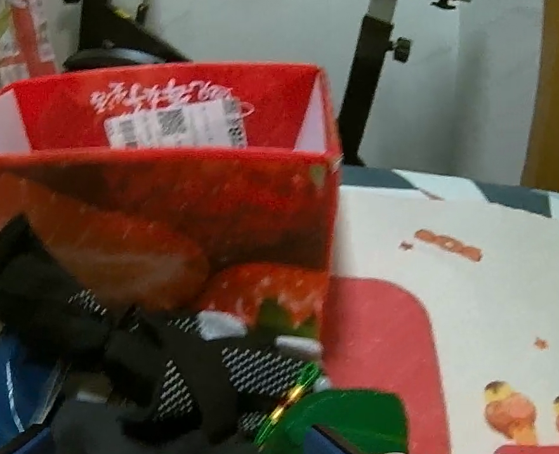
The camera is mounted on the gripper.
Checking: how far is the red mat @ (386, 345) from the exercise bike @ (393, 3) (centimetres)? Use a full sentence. The vector from the red mat @ (386, 345) to the exercise bike @ (393, 3) has a length of 77.5 cm.
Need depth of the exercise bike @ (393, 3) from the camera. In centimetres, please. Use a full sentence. From the lens, the exercise bike @ (393, 3) is about 83.6 cm away.
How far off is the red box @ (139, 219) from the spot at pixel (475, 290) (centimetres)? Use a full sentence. The distance from the spot at pixel (475, 290) to the red box @ (139, 219) is 24.5 cm.
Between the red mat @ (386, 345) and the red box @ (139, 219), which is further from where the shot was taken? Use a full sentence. Between the red box @ (139, 219) and the red mat @ (386, 345), the object deeper in the scene is the red mat.
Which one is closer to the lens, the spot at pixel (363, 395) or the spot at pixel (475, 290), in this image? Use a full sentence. Of the spot at pixel (363, 395) and the spot at pixel (475, 290), the shallower in depth is the spot at pixel (363, 395).
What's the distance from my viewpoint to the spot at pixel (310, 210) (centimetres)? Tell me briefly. The depth of the spot at pixel (310, 210) is 20.8 cm.
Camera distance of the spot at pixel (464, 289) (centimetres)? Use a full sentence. Measured from the camera, the spot at pixel (464, 289) is 32.9 cm away.
